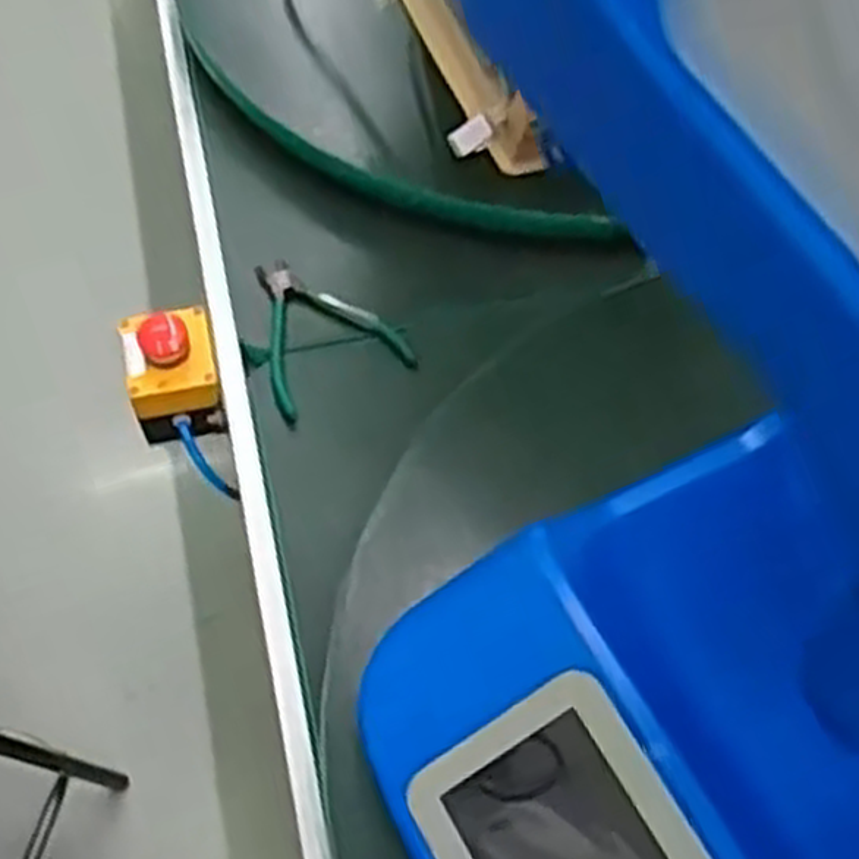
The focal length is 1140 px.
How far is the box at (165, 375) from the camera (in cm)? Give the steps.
Opposite edges: (151, 310), (175, 439)
Physical span ≈ 10.6 cm
Span in the image = √((175 - 151)² + (439 - 310)²) = 131 px
Distance = focal length · physical span / span in the image = 1140 · 10.6 / 131 = 92.2 cm
